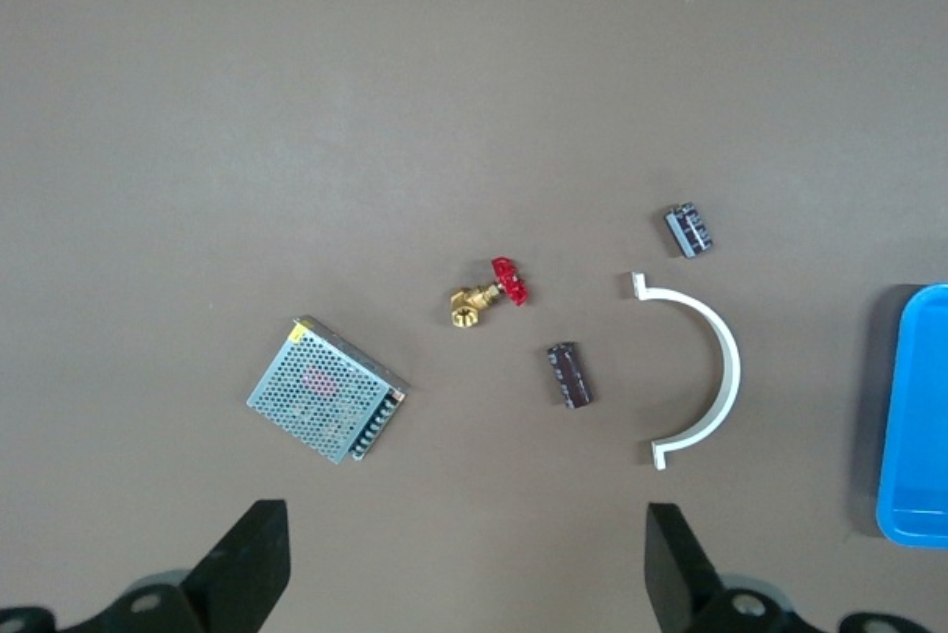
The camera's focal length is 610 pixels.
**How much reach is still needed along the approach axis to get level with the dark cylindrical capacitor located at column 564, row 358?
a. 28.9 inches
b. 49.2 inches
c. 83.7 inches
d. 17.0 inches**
d

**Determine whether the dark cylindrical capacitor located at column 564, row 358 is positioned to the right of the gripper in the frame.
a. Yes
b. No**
a

